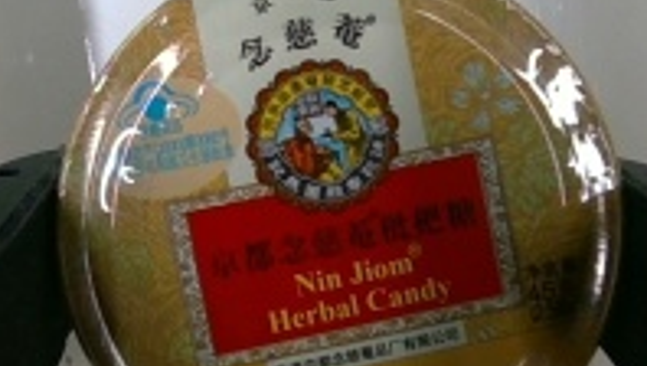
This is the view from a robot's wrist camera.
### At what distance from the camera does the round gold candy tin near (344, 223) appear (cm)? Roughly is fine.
8

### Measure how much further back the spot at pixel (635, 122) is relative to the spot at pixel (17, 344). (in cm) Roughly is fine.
13

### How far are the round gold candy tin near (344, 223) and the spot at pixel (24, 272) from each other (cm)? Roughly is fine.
4

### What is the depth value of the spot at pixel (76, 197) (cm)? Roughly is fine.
8

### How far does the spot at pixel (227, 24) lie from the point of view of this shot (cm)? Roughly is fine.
8

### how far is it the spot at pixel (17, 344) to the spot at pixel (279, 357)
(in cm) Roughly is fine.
3

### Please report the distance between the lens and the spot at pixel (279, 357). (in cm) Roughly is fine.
8

